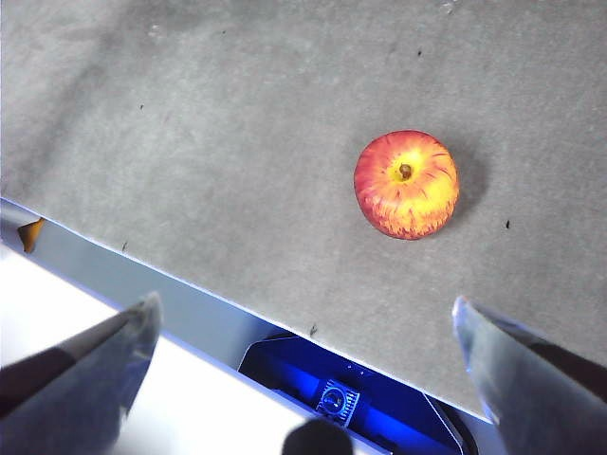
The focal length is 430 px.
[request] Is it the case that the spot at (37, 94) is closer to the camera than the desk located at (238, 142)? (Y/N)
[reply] N
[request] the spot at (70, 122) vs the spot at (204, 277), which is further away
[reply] Depth comparison of the spot at (70, 122) and the spot at (204, 277): the farther is the spot at (70, 122).
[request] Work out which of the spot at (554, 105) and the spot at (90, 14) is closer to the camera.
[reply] Between the spot at (554, 105) and the spot at (90, 14), the one that comes first in depth is the spot at (554, 105).
